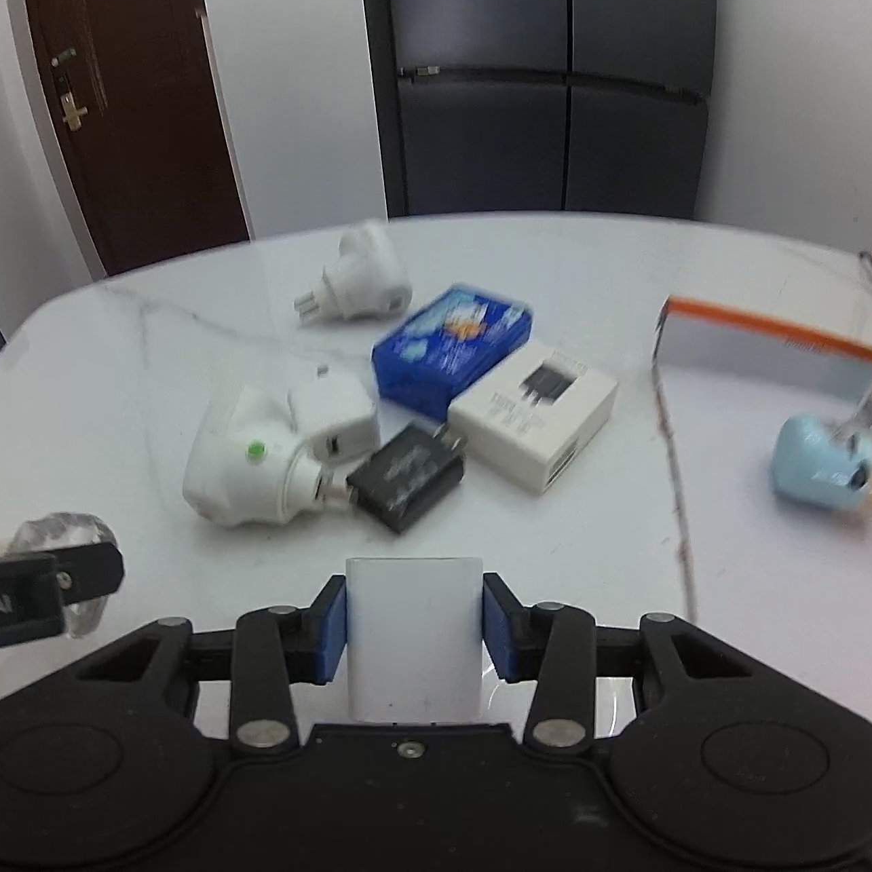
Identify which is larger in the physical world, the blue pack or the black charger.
the blue pack

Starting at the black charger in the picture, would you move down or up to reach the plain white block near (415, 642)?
down

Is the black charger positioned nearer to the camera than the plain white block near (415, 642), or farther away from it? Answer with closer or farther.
farther

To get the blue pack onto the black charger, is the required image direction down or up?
down

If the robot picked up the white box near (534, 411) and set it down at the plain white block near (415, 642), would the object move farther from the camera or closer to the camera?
closer

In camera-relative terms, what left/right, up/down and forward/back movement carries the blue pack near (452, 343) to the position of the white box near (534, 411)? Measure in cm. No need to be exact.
4 cm right, then 4 cm down, then 3 cm back

